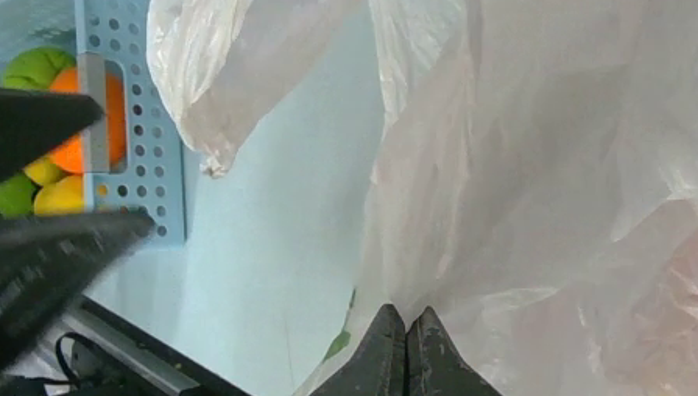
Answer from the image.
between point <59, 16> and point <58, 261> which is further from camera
I'd go with point <59, 16>.

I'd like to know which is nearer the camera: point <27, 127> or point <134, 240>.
Looks like point <134, 240>.

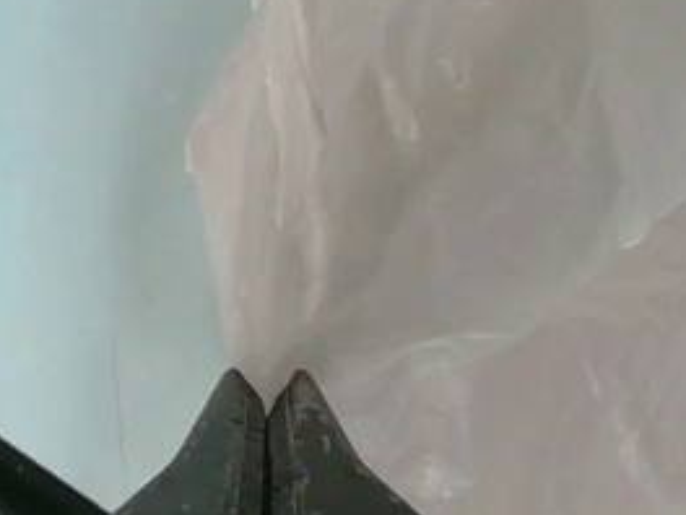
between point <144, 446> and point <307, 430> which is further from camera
I'd go with point <144, 446>.

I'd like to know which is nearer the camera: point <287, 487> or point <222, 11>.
Looks like point <287, 487>.

